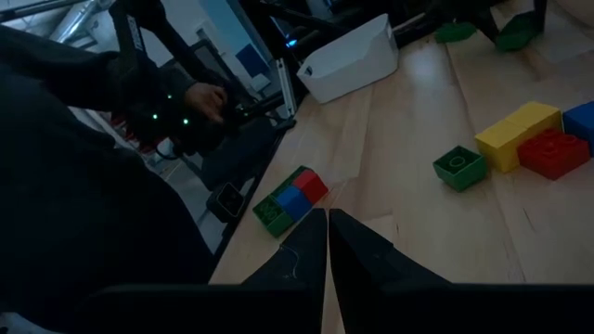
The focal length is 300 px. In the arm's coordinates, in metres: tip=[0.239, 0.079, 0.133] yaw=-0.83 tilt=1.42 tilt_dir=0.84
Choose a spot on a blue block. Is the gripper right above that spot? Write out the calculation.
Blue block: at (291, 199)
Where the gripper would land: below the image
Offset right in the image ≈ -0.100 m
Offset up in the image ≈ 0.218 m
Image right, in the arm's axes = (cos(yaw), sin(yaw)) = (cos(-0.83), sin(-0.83)) = (0.675, -0.738)
Image up, in the arm's axes = (-sin(yaw), cos(yaw)) = (0.738, 0.675)
Move = offset right × image right + offset up × image up = -0.100 × (0.675, -0.738) + 0.218 × (0.738, 0.675) = (0.093, 0.221) m
Goal = tip + move = (0.239, 0.079) + (0.093, 0.221) = (0.332, 0.300) m
Length of the move = √(0.093² + 0.221²) = 0.240 m
Lined up (within 0.02 m)? 0.240 ≥ 0.02, so no
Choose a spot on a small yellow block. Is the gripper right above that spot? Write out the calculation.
Small yellow block: at (499, 139)
Where the gripper would land: below the image
Offset right in the image ≈ 0.115 m
Offset up in the image ≈ 0.152 m
Image right, in the arm's axes = (cos(yaw), sin(yaw)) = (cos(-0.83), sin(-0.83)) = (0.675, -0.738)
Image up, in the arm's axes = (-sin(yaw), cos(yaw)) = (0.738, 0.675)
Move = offset right × image right + offset up × image up = 0.115 × (0.675, -0.738) + 0.152 × (0.738, 0.675) = (0.190, 0.018) m
Goal = tip + move = (0.239, 0.079) + (0.190, 0.018) = (0.429, 0.097) m
Length of the move = √(0.190² + 0.018²) = 0.191 m
Lined up (within 0.02 m)? 0.191 ≥ 0.02, so no
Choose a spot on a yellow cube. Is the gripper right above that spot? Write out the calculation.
Yellow cube: at (536, 116)
Where the gripper would land: below the image
Offset right in the image ≈ 0.150 m
Offset up in the image ≈ 0.160 m
Image right, in the arm's axes = (cos(yaw), sin(yaw)) = (cos(-0.83), sin(-0.83)) = (0.675, -0.738)
Image up, in the arm's axes = (-sin(yaw), cos(yaw)) = (0.738, 0.675)
Move = offset right × image right + offset up × image up = 0.150 × (0.675, -0.738) + 0.160 × (0.738, 0.675) = (0.219, -0.003) m
Goal = tip + move = (0.239, 0.079) + (0.219, -0.003) = (0.458, 0.076) m
Length of the move = √(0.219² + (-0.003)²) = 0.219 m
Lined up (within 0.02 m)? 0.219 ≥ 0.02, so no
